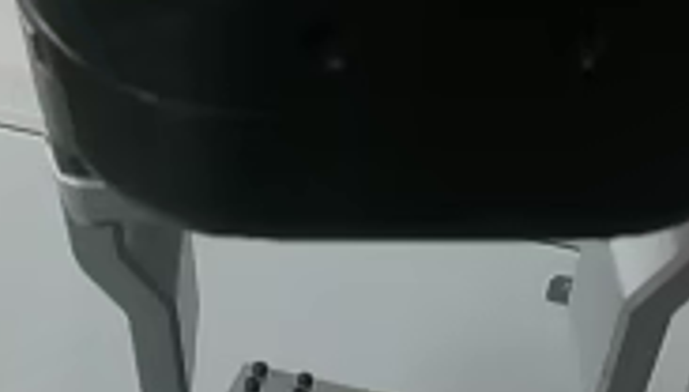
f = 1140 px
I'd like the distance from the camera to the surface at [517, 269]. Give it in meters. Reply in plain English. The range from the camera to the surface at [517, 269] is 1.160 m.
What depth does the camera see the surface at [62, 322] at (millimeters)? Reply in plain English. The camera sees the surface at [62, 322] at a depth of 1230 mm.
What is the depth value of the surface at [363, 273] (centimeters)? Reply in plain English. Looking through the camera, the surface at [363, 273] is about 117.9 cm away.
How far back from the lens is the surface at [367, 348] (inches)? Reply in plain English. Along the camera's viewing axis, the surface at [367, 348] is 47.1 in out.
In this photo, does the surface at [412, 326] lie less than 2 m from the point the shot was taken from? yes
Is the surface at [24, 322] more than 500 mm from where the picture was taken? yes
